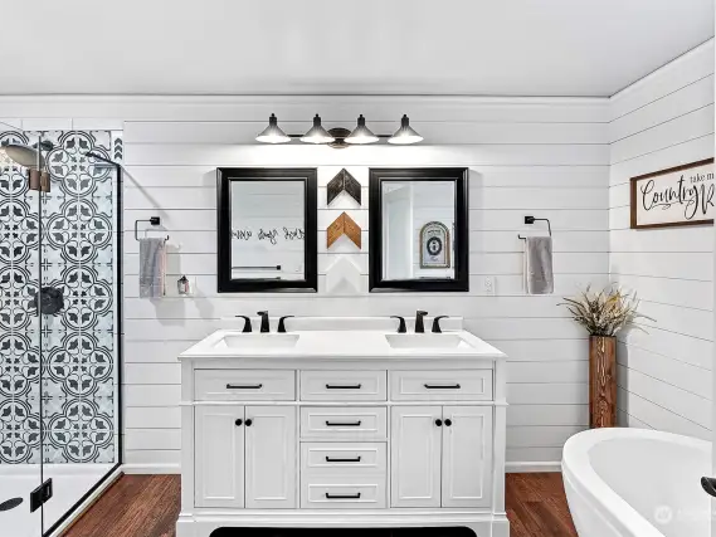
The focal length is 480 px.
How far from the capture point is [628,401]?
3027mm

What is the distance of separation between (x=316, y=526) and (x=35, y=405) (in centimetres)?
161

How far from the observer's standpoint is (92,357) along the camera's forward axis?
9.47 ft

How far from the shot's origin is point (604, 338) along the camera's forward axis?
2957 millimetres

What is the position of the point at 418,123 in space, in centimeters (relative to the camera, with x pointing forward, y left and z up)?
(314, -39, 95)

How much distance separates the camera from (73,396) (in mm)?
2763

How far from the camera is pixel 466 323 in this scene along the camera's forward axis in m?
3.16

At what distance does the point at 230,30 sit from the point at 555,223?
2272 mm

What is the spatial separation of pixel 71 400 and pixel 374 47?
2611mm

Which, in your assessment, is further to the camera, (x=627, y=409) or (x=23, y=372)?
(x=627, y=409)

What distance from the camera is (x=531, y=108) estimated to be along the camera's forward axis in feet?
10.3

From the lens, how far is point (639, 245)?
2.90 meters

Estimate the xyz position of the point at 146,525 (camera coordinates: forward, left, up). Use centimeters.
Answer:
(252, 113, -137)

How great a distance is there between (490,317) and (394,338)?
2.25 ft

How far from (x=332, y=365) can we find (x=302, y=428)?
35 centimetres

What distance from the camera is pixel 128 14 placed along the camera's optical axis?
6.76 feet

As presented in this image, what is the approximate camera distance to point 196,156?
10.1ft

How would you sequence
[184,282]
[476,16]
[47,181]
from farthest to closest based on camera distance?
[184,282] → [47,181] → [476,16]

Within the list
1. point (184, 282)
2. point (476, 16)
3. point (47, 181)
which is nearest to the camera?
point (476, 16)

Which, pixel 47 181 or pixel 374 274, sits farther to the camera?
pixel 374 274

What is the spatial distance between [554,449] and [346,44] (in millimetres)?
2822

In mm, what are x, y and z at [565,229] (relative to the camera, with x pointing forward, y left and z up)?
(3178, -1363, 257)

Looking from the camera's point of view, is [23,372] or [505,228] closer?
[23,372]
